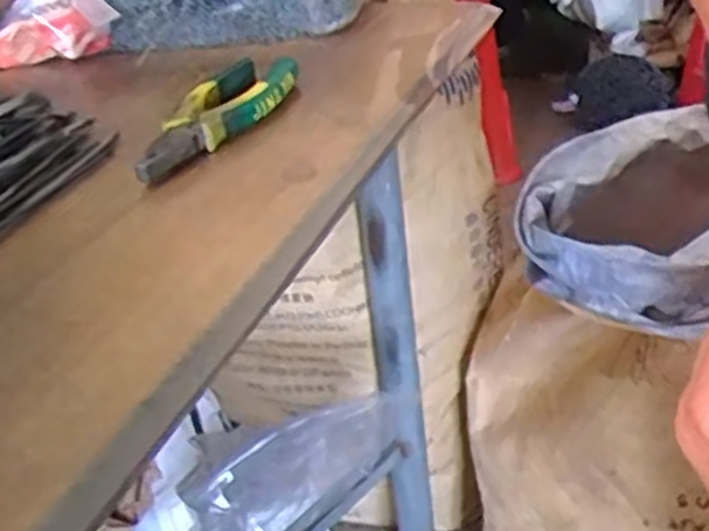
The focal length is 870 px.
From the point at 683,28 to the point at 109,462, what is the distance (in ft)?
7.370

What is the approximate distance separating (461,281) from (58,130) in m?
0.457

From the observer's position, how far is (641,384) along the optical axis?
2.488 ft

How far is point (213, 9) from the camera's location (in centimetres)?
64.5

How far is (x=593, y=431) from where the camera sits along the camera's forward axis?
79.8 cm

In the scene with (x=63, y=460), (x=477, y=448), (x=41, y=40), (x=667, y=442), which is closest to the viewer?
(x=63, y=460)

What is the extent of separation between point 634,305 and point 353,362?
0.286 meters

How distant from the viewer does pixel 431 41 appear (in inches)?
29.10

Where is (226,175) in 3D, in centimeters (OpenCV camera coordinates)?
(-6.7, -4.7, 46.5)

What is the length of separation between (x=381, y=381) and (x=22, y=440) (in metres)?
0.584

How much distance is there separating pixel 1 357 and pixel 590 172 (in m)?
0.599

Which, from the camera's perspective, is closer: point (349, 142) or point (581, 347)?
point (349, 142)

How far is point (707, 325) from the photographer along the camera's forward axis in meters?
0.699

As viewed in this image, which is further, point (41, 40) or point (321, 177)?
point (41, 40)

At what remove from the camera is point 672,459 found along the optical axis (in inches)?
30.23

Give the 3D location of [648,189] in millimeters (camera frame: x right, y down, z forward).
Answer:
(320, -83, 926)

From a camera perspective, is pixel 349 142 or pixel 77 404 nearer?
pixel 77 404

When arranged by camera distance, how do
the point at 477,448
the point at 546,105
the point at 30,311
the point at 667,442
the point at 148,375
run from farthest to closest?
the point at 546,105
the point at 477,448
the point at 667,442
the point at 30,311
the point at 148,375

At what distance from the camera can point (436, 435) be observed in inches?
37.00

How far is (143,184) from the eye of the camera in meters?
0.454

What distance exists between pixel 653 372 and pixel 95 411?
58.2 cm

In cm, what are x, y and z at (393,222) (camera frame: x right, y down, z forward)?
(3.4, -3.8, 75.7)

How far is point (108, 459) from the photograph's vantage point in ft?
0.907
